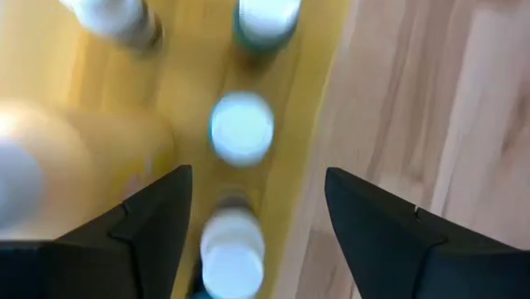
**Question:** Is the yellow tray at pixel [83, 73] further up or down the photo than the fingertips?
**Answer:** up

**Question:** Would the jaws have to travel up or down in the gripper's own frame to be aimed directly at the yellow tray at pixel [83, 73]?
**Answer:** up

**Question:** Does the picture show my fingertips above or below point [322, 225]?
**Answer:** above

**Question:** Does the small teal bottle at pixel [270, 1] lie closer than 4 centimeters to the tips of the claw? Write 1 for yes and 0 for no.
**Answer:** 0

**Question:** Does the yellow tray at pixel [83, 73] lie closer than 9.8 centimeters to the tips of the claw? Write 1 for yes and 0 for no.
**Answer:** 0

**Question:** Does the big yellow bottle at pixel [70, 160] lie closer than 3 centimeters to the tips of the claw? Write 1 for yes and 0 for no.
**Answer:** 0

